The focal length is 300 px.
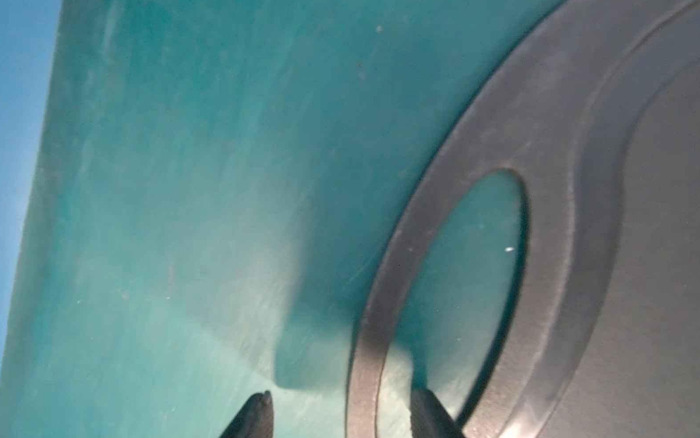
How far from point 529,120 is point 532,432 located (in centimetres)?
8.6

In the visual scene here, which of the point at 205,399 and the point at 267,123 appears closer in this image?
the point at 267,123

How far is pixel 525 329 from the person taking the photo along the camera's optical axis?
8.5 cm

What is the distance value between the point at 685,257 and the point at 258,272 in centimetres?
11.3

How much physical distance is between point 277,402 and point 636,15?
0.459 feet

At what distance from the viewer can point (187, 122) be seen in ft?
0.279

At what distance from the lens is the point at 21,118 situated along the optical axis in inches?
3.63

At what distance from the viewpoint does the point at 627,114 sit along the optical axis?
6.9 centimetres

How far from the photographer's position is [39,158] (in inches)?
3.75

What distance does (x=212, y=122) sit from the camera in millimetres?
84

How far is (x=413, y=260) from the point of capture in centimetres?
8.5

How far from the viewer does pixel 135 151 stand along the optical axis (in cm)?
9.0

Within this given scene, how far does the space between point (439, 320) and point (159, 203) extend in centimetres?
9.3

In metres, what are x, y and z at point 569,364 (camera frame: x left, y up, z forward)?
(-0.062, -0.038, 0.086)

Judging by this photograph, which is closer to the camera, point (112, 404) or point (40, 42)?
point (40, 42)

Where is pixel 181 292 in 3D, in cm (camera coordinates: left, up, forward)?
(5.7, -2.3, 10.0)

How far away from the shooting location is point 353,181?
0.082 meters

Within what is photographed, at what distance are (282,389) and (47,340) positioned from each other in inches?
3.83

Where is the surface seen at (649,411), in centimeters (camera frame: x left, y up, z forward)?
(-8.4, -5.0, 8.5)

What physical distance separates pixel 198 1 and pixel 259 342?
0.095 meters

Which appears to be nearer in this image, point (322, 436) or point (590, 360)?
point (590, 360)
